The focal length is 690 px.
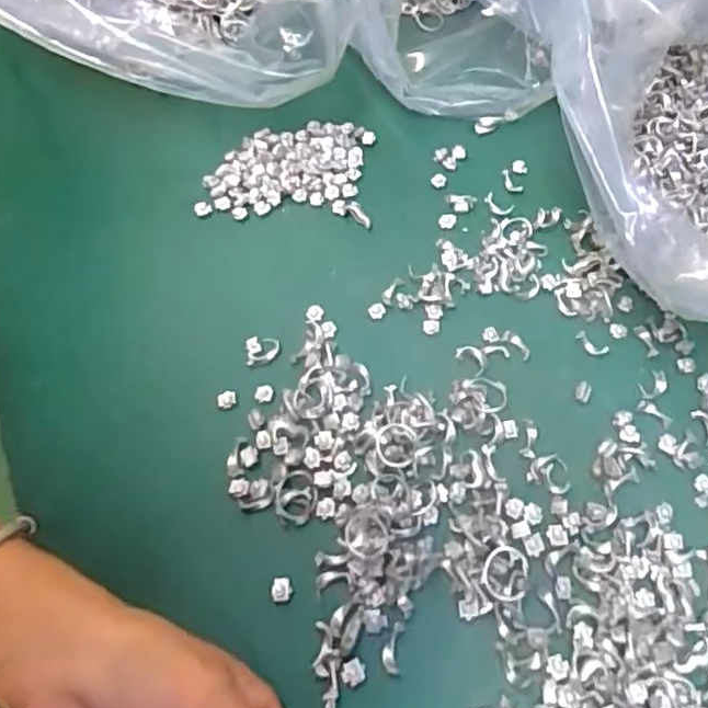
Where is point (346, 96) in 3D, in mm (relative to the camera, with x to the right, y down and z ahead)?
(-4, -180, 458)

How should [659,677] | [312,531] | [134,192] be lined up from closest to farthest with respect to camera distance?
[659,677] → [312,531] → [134,192]

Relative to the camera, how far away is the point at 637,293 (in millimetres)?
386

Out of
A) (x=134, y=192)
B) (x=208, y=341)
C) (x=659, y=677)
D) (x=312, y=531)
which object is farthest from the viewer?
(x=134, y=192)

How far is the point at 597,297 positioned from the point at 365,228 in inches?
5.77

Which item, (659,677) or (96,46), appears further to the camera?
(96,46)

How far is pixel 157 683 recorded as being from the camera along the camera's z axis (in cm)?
28.2

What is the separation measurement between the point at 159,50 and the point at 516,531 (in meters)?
0.32

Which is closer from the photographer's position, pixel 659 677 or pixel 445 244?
pixel 659 677

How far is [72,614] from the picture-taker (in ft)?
0.99

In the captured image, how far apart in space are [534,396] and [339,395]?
104 millimetres

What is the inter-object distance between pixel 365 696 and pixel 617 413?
17.6 centimetres

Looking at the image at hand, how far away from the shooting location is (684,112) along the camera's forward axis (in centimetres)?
37.0

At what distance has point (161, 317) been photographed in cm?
42.5

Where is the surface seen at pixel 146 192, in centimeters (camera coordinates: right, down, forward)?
(-13.3, -10.9, 45.4)

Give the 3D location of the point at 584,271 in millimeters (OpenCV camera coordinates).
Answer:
(137, -50, 392)

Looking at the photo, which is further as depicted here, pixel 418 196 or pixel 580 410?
pixel 418 196

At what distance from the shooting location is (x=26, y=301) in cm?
43.5

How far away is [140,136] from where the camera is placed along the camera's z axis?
47.0 centimetres

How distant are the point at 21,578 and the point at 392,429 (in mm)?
166

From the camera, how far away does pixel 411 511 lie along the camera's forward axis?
35.5 cm

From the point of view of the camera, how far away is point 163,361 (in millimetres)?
412

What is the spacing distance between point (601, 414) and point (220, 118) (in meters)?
0.31
